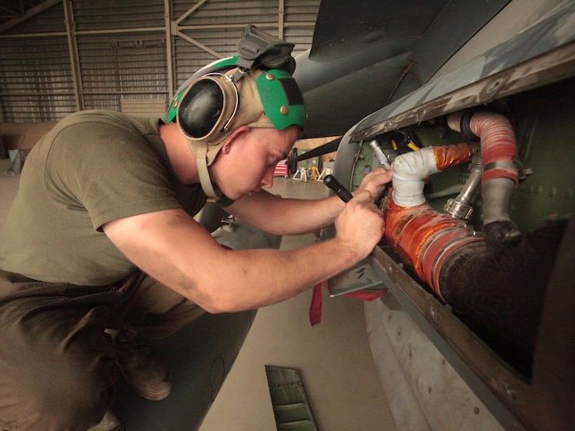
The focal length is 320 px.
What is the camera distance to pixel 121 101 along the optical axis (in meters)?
9.88

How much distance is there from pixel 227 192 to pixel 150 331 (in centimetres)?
64

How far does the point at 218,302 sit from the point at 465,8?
4.30 feet

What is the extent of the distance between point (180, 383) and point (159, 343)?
193mm

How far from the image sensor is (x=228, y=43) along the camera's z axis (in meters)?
9.29

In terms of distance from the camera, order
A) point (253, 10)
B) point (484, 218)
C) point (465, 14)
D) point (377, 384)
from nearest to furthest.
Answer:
point (484, 218) → point (465, 14) → point (377, 384) → point (253, 10)

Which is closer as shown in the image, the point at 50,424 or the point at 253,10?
the point at 50,424

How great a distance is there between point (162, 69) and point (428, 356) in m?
10.7

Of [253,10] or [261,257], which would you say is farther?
[253,10]

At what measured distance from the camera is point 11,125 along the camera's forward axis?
373 inches

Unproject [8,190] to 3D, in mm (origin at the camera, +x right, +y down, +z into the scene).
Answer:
(-3913, -356, 4368)

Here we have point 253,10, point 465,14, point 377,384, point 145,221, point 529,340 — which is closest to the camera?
point 529,340

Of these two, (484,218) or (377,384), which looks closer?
(484,218)

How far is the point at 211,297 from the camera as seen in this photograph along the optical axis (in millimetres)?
704

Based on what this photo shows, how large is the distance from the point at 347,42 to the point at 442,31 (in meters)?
0.49

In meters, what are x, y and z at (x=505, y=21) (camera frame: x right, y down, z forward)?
(0.61, -0.54, 0.91)

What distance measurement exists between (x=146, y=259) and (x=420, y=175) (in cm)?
69

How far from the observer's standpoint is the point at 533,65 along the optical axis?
0.39 meters

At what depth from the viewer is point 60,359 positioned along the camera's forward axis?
698 millimetres

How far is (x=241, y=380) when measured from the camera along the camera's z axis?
1463 mm

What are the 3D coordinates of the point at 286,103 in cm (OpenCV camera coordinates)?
(0, -30, 85)

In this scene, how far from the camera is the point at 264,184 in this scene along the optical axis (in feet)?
3.34

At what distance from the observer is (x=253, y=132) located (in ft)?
2.85
